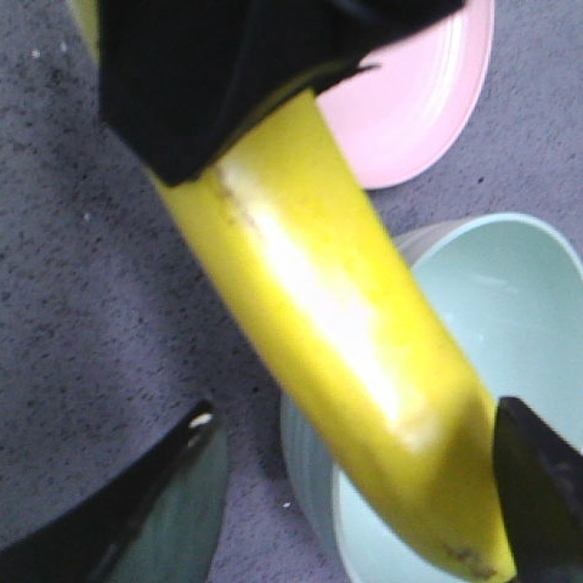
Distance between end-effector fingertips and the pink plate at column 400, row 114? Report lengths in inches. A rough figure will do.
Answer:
About 10 in.
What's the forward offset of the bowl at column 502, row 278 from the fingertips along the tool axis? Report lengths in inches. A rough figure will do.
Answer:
Approximately 9 in.
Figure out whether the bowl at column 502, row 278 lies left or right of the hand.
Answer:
Easy: right.
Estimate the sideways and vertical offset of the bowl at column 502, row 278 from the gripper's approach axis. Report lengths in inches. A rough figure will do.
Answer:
Move 3 in right and 2 in down.
